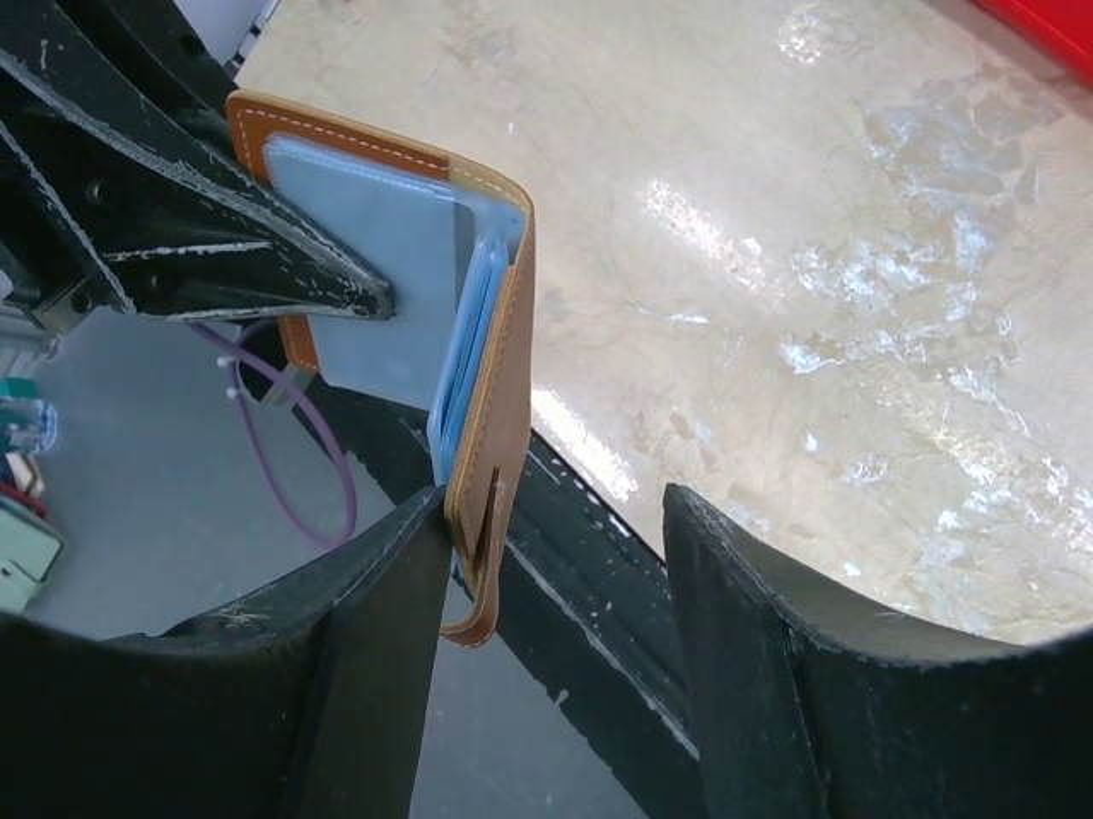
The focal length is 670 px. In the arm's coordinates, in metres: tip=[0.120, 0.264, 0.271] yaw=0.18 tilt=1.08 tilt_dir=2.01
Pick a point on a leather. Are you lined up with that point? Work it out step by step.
Leather: pixel (480, 495)
Where the gripper would land if lowered vertically: (756, 510)
Error right in the picture ~ -0.012 m
Error up in the picture ~ 0.001 m
Picture right, in the arm's axes = (cos(yaw), sin(yaw)) = (cos(0.18), sin(0.18)) = (0.984, 0.179)
Picture up, in the arm's axes = (-sin(yaw), cos(yaw)) = (-0.179, 0.984)
Move = error right * picture right + error up * picture up = -0.012 * (0.984, 0.179) + 0.001 * (-0.179, 0.984) = (-0.012, -0.001) m
New position = tip + move = (0.120, 0.264) + (-0.012, -0.001) = (0.108, 0.263) m
Distance to move = sqrt((-0.012)**2 + (-0.001)**2) = 0.012 m
Lined up (within 0.02 m)? 0.012 < 0.02, so yes
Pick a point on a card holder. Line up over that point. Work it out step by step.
Card holder: pixel (480, 408)
Where the gripper would land if lowered vertically: (756, 510)
Error right in the picture ~ -0.005 m
Error up in the picture ~ 0.018 m
Picture right, in the arm's axes = (cos(yaw), sin(yaw)) = (cos(0.18), sin(0.18)) = (0.984, 0.179)
Picture up, in the arm's axes = (-sin(yaw), cos(yaw)) = (-0.179, 0.984)
Move = error right * picture right + error up * picture up = -0.005 * (0.984, 0.179) + 0.018 * (-0.179, 0.984) = (-0.008, 0.017) m
New position = tip + move = (0.120, 0.264) + (-0.008, 0.017) = (0.112, 0.281) m
Distance to move = sqrt((-0.008)**2 + 0.017**2) = 0.019 m
Lined up before moving (within 0.02 m)? 0.019 < 0.02, so yes
